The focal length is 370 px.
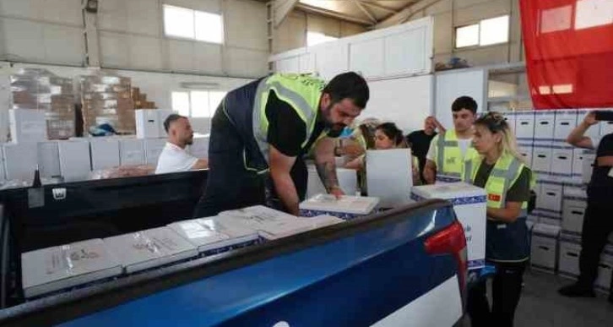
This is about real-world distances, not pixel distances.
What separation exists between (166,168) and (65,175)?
7.57 feet

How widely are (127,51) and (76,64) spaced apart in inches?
48.0

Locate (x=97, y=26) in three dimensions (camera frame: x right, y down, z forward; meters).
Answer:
(-4.91, -3.22, 8.76)

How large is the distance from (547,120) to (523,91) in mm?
5649

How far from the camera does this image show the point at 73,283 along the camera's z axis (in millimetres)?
702

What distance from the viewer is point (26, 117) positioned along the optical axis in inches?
172

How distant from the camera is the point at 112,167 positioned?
4684 mm

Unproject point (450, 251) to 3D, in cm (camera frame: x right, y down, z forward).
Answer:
(39, 24, 102)

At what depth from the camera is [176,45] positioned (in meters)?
10.0

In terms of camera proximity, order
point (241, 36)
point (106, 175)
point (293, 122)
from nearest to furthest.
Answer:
point (293, 122) < point (106, 175) < point (241, 36)

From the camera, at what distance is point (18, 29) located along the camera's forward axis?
7.86 m

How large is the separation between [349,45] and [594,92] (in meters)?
5.61

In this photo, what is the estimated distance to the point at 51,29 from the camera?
8227 mm

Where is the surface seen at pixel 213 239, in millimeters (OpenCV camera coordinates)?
(-229, 186, 914)

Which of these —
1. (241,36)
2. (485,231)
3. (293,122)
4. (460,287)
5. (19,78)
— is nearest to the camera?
(460,287)

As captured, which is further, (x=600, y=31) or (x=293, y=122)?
(x=600, y=31)

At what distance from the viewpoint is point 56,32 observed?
327 inches

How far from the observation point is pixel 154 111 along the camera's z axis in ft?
16.7

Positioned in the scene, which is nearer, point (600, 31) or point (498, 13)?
point (600, 31)

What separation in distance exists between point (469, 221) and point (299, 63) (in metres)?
9.54

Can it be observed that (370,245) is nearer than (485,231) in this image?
Yes

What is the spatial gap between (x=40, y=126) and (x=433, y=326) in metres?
5.08

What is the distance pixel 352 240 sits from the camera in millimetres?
779
